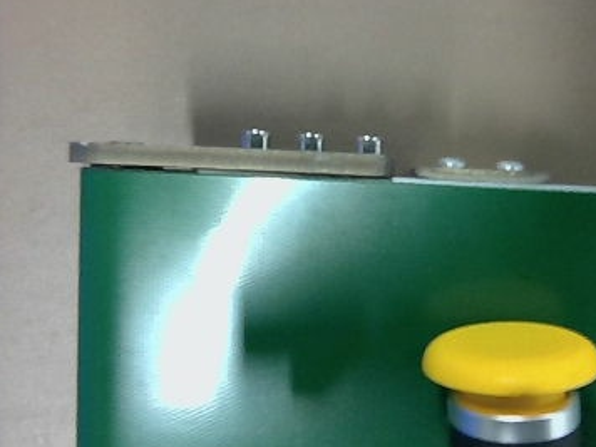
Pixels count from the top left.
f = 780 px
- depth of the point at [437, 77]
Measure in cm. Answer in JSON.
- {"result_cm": 25}
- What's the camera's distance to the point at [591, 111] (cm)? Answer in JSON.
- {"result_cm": 25}
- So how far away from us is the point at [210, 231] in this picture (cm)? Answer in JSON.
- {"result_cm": 20}
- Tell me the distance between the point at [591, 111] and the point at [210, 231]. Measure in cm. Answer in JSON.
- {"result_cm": 13}
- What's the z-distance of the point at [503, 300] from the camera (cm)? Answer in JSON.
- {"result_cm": 19}
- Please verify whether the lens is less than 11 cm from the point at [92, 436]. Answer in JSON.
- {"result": false}
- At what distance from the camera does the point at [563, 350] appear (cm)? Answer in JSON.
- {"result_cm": 18}
